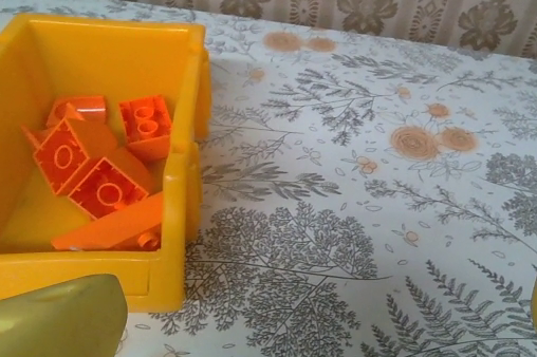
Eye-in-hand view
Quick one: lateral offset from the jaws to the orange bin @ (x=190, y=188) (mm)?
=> 67 millimeters left
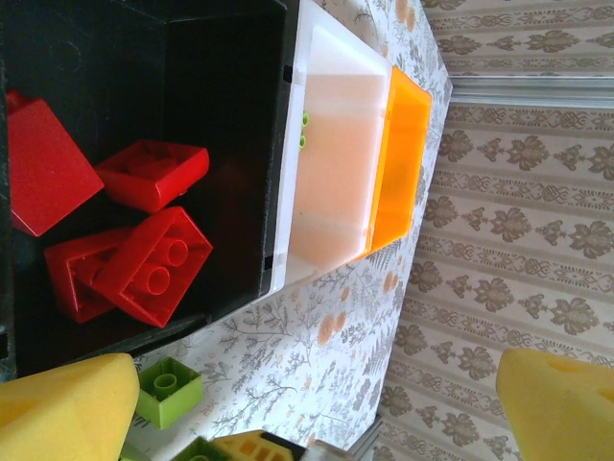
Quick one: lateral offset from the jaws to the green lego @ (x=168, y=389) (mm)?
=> 87 millimeters left
